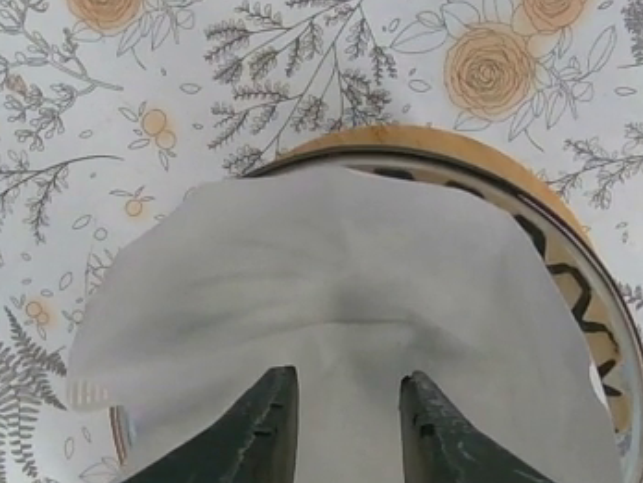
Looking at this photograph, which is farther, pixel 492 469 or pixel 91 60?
pixel 91 60

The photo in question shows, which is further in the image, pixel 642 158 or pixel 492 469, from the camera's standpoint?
pixel 642 158

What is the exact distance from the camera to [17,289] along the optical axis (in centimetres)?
37.7

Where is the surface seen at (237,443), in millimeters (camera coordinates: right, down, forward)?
(-12, 28, 98)

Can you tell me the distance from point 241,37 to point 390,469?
0.24 metres

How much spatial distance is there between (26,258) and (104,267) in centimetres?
4.2

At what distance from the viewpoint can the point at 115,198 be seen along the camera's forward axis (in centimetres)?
36.1

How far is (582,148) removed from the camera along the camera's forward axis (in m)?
0.32

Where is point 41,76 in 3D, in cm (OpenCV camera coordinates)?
(-13.5, -7.9, 36.0)

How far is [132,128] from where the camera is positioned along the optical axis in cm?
35.5

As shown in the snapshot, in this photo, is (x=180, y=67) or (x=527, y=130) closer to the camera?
(x=527, y=130)

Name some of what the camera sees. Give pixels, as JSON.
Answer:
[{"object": "white coffee filter", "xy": [335, 276]}]

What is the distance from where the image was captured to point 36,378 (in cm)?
38.2

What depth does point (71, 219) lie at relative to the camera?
367 mm

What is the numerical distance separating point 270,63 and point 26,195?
5.54 inches

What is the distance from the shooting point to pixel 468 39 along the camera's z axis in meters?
0.32

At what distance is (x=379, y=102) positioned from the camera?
0.33 metres
